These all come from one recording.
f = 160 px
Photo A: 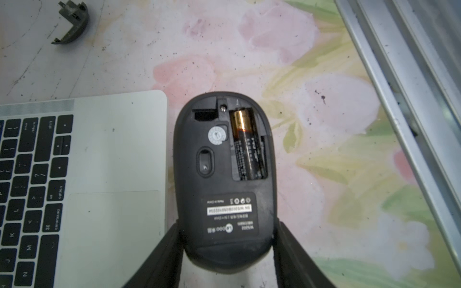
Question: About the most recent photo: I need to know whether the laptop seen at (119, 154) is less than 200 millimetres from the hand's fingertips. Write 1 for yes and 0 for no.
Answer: 1

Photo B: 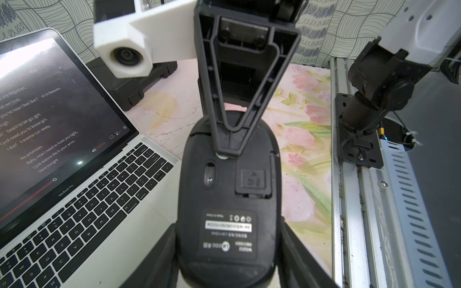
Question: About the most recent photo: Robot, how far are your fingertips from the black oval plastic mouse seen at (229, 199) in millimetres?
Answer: About 30 millimetres

